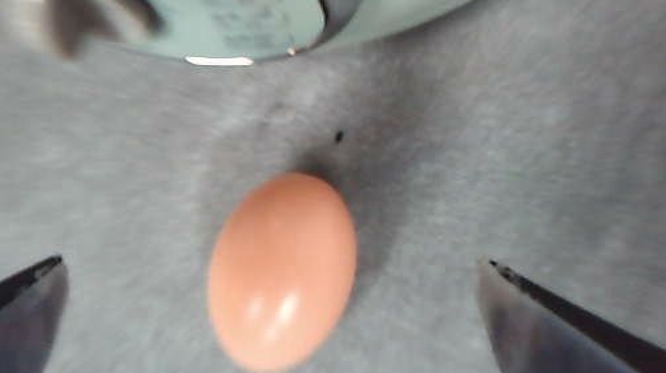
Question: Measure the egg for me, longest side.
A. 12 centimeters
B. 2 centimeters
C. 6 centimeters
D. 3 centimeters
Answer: C. 6 centimeters

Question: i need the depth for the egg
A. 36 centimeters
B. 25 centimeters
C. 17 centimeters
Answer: C. 17 centimeters

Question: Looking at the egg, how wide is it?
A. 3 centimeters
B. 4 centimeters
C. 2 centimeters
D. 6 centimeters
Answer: B. 4 centimeters

